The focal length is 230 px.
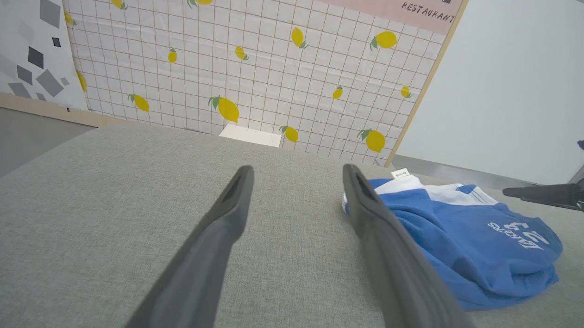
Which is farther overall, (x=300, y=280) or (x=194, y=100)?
(x=194, y=100)

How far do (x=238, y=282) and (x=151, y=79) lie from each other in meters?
0.88

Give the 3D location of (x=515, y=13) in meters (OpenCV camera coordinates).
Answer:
(0.827, -0.556, 0.767)

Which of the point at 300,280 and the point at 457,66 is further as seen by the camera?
the point at 457,66

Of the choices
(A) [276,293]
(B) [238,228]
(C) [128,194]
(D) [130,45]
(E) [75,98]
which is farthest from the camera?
(E) [75,98]

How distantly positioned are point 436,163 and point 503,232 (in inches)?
40.35

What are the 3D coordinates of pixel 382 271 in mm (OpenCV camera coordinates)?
(26, 31, 66)

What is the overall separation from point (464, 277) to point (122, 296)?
267 mm

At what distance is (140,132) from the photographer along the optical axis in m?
0.36

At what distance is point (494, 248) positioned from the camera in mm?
228

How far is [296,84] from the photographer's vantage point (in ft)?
2.60

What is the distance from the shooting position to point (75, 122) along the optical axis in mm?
920

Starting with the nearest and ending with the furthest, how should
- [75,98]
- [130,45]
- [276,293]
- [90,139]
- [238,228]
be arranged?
[238,228] → [276,293] → [90,139] → [130,45] → [75,98]

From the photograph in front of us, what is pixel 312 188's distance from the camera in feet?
0.99

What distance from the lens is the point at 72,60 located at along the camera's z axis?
30.08 inches

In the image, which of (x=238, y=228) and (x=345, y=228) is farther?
(x=345, y=228)

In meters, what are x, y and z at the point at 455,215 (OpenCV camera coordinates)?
(0.205, 0.064, 0.282)

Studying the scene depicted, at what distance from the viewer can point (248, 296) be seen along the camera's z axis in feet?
0.57

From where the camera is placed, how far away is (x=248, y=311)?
16.7 centimetres

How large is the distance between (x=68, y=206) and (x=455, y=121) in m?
1.28

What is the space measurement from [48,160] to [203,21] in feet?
2.03

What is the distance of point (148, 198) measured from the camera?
0.24 m

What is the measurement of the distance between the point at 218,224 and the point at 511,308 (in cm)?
29.4
